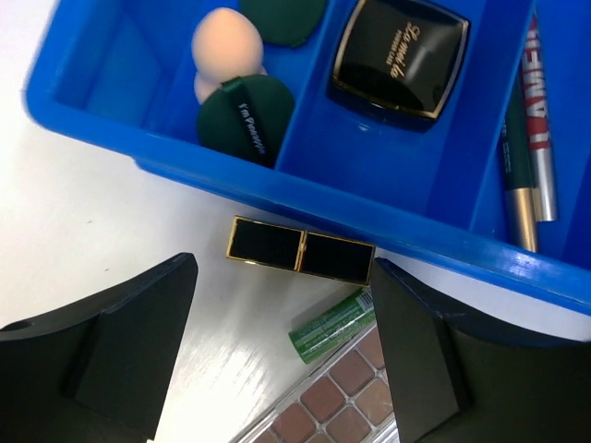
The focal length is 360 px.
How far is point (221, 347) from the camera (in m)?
0.20
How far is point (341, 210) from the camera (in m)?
0.13
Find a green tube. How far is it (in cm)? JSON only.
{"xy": [333, 324], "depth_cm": 18.9}
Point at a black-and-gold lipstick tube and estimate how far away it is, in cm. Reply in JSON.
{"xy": [300, 251], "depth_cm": 18.6}
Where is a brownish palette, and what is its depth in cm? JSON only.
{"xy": [337, 406], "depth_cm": 19.5}
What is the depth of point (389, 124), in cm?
20.8
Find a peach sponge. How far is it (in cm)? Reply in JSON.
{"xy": [222, 41], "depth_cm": 16.5}
